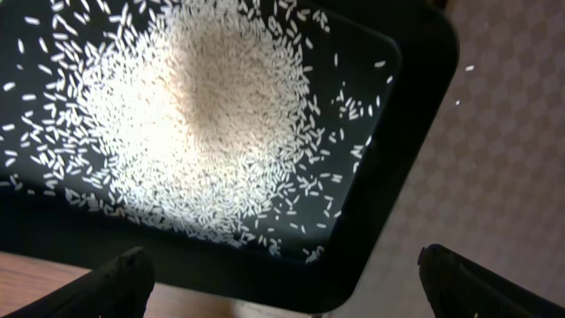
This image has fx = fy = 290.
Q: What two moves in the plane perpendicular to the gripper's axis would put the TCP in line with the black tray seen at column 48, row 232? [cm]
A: 13.5 cm to the left; 3.7 cm down.
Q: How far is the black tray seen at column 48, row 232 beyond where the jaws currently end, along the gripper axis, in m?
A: 0.056 m.
